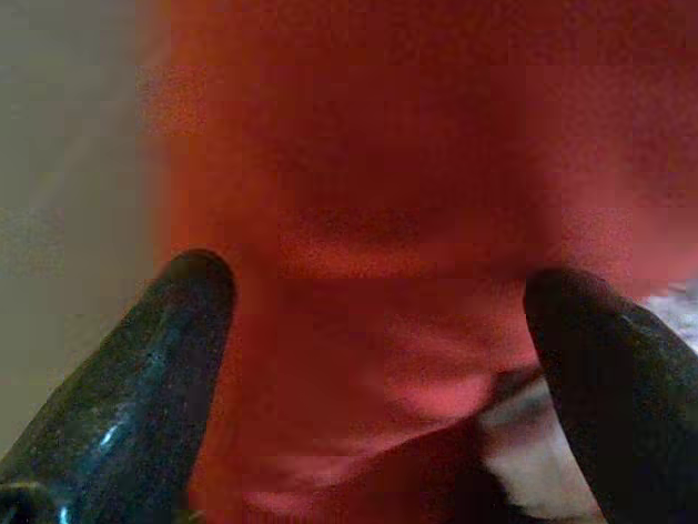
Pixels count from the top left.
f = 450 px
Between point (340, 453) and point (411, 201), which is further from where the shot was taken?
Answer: point (340, 453)
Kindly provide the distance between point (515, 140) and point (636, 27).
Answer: 0.022 m
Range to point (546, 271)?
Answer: 0.080 m
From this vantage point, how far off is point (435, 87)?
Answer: 0.071 m
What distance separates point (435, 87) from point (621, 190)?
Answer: 0.040 m
